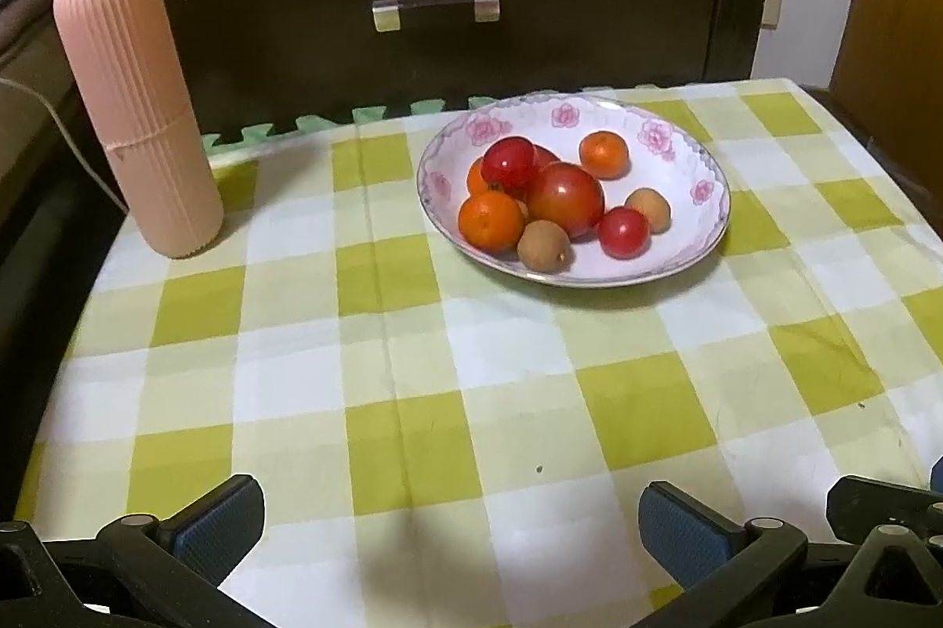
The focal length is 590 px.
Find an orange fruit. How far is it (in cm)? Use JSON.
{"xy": [489, 219], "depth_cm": 28.8}
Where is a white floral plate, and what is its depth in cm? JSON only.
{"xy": [668, 163], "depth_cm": 35.3}
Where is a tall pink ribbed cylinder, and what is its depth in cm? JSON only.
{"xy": [110, 11], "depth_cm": 21.2}
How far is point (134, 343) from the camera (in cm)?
30.3
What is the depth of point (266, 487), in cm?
25.0
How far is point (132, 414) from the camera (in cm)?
27.4
